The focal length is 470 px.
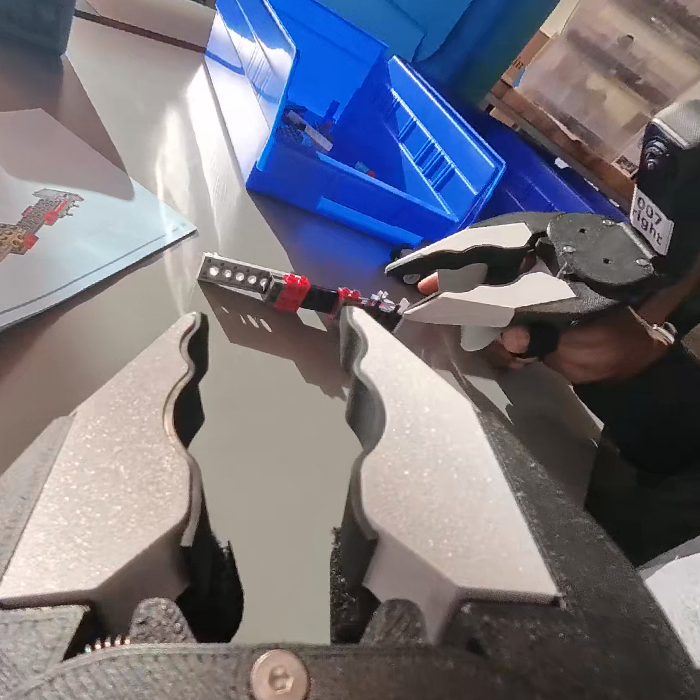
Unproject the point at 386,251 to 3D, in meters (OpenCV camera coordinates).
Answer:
(0.028, -0.092, 0.453)

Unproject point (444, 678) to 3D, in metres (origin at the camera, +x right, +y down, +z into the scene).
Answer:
(0.009, 0.035, 0.052)

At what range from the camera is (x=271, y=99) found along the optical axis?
1.102 feet

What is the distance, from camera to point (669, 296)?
1.702 metres

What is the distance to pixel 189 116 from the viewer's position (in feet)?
1.310

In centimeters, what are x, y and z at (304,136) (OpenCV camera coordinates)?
(-5.4, -22.5, 50.0)

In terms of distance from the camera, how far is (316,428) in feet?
0.784

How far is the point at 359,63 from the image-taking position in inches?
23.23

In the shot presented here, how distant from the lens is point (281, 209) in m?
0.384

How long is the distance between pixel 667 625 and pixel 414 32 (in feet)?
2.467

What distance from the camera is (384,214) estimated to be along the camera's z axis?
0.416 m

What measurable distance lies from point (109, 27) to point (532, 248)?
1.440 feet

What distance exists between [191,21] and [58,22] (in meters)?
0.341

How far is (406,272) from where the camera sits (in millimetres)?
337

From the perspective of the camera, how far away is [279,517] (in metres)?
0.190
